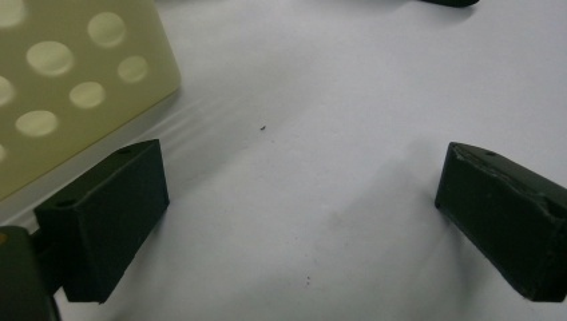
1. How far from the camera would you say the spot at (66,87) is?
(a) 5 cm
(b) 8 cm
(b) 8 cm
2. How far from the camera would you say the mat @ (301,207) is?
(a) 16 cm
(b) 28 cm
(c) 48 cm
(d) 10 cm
(d) 10 cm
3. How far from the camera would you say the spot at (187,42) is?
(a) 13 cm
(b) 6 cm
(a) 13 cm
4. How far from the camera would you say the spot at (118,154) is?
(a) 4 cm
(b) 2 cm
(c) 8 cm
(c) 8 cm
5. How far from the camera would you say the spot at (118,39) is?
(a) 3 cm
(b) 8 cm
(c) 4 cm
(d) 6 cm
(b) 8 cm
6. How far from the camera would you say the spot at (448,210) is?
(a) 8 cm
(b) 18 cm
(a) 8 cm
